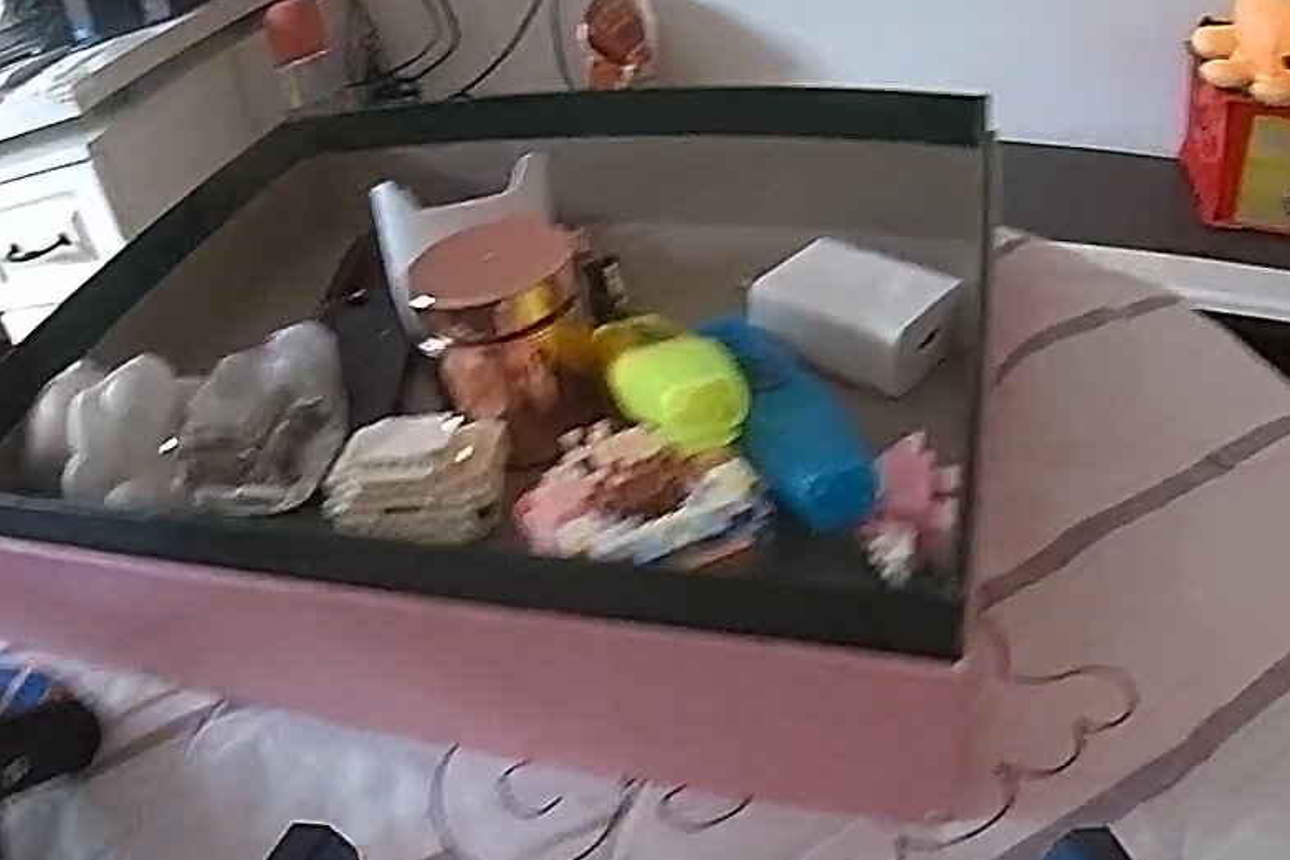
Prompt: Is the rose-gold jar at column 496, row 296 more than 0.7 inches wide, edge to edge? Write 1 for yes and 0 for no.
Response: 1

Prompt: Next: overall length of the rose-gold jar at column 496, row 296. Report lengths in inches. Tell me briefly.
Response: 2.6 inches.

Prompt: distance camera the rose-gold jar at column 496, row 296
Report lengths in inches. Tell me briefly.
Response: Close to 9.3 inches.

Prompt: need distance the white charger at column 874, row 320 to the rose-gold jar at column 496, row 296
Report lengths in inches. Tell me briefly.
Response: Looks like 3.9 inches.

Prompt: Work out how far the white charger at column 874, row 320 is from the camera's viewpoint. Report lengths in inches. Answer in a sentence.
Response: The depth is 10.4 inches.

